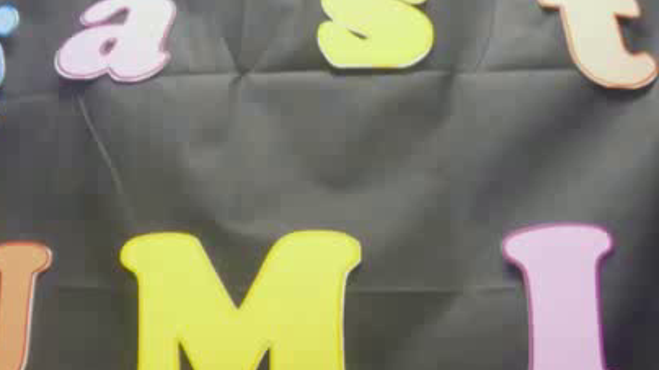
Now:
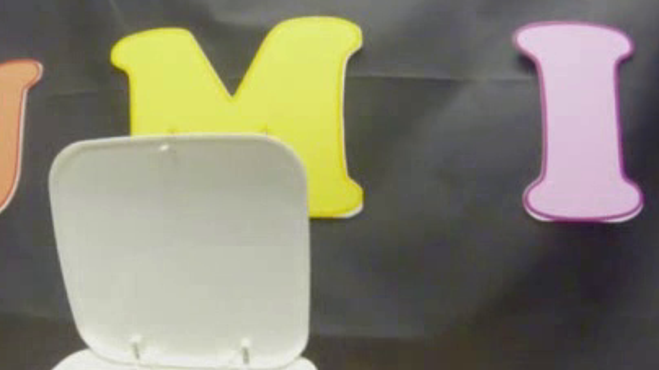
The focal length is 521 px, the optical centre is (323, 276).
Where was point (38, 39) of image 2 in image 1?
[48, 222]
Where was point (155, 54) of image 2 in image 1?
[163, 259]
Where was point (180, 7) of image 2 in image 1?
[187, 209]
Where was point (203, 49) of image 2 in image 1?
[209, 257]
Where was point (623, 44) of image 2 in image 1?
[604, 241]
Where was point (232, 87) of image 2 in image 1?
[237, 298]
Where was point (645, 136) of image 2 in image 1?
[624, 326]
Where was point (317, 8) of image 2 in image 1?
[318, 220]
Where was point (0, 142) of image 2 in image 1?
[8, 324]
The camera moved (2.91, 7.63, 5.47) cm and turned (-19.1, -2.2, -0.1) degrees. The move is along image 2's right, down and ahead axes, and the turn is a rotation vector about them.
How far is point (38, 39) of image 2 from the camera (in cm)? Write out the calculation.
Match in image 1: (48, 222)
Lens distortion: too large to triangulate
Estimated depth ≈ 65.1 cm
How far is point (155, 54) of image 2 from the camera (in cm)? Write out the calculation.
Match in image 1: (163, 259)
Lens distortion: too large to triangulate
Estimated depth ≈ 64.3 cm
